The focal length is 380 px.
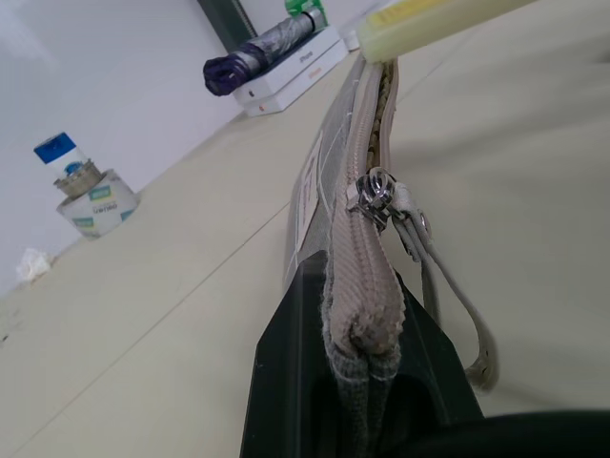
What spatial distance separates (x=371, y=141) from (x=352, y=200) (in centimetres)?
2.9

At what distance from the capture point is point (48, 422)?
0.231 m

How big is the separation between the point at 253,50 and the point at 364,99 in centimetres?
48.6

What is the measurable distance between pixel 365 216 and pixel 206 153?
0.529m

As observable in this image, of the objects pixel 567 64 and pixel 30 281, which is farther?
pixel 30 281

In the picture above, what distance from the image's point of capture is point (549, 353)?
119 mm

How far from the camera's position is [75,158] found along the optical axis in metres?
0.483

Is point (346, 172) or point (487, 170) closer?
point (346, 172)

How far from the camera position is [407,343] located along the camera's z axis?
0.208ft

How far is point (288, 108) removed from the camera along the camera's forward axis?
529mm

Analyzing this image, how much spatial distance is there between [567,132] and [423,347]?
0.645 ft

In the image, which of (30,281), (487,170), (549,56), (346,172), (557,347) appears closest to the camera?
(346,172)

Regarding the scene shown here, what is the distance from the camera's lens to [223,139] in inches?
22.79

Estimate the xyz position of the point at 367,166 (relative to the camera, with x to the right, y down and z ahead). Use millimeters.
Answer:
(16, -16, 94)

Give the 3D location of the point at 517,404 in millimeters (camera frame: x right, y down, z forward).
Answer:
(66, 53, 113)

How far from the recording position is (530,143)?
8.17 inches

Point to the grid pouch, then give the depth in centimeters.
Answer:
[357, 143], 9.8 centimeters

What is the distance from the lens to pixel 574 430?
4.6 cm
